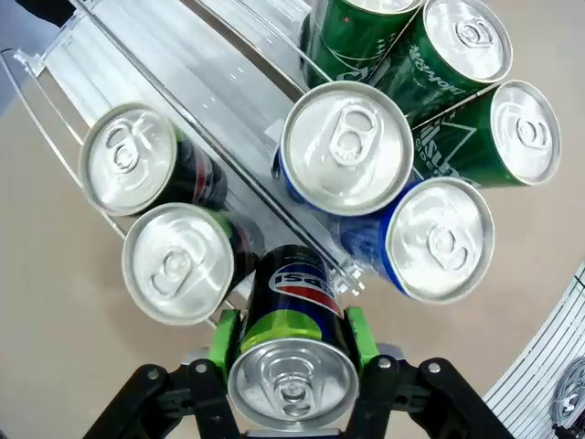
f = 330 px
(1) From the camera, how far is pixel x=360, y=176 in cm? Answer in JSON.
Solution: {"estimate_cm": 12.1}
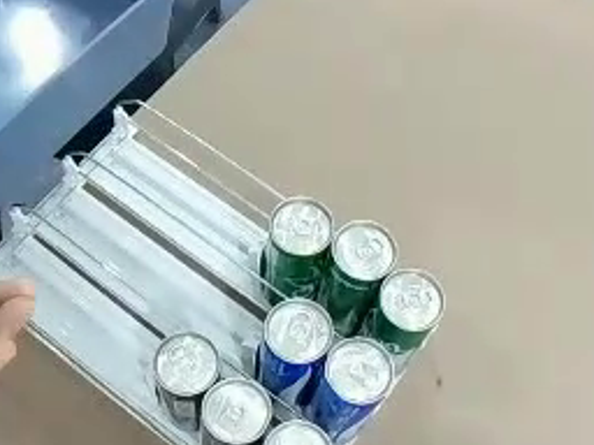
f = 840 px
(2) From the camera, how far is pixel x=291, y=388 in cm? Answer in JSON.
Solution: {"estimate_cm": 65.3}
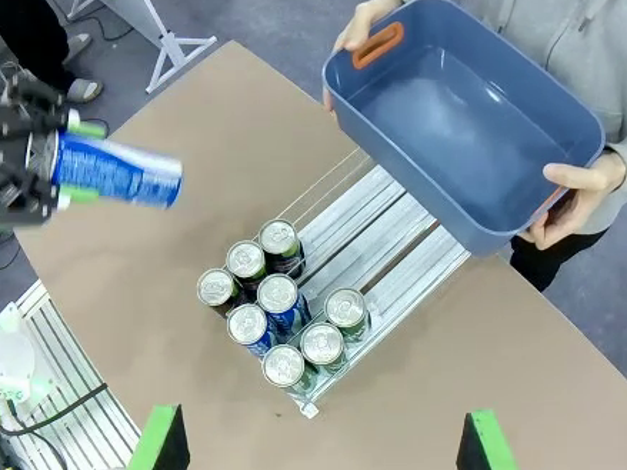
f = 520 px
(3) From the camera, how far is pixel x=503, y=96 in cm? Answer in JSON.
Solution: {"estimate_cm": 61.3}
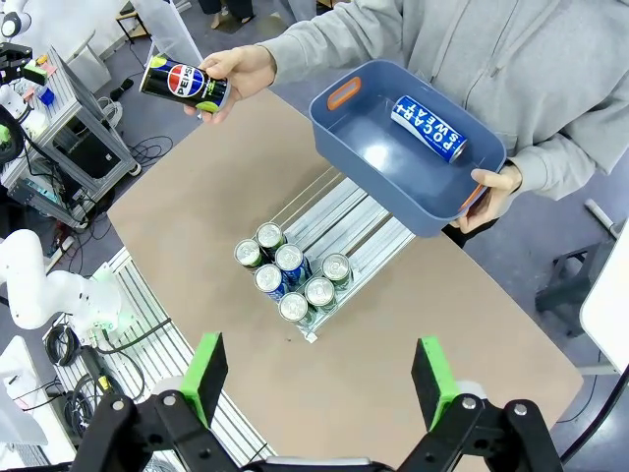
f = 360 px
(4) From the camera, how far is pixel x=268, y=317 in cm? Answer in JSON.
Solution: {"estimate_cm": 75.8}
